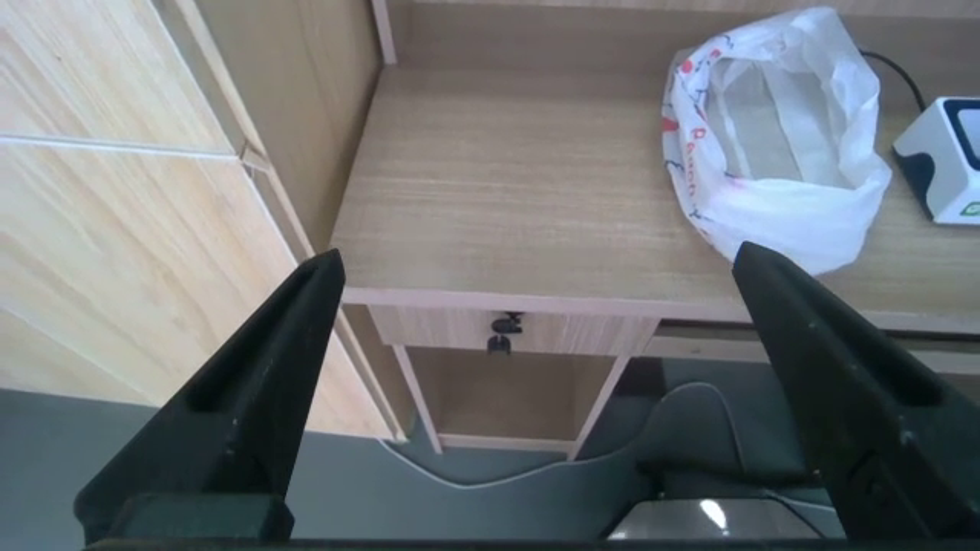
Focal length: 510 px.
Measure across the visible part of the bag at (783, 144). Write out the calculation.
Real size ≈ 21.6 cm
Endpoints: (664, 161), (875, 132)
Size in the image = √((875 − 664)² + (161 − 132)²) = 213 px
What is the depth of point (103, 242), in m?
0.494
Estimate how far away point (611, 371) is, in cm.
64.6
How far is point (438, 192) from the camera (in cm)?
49.9
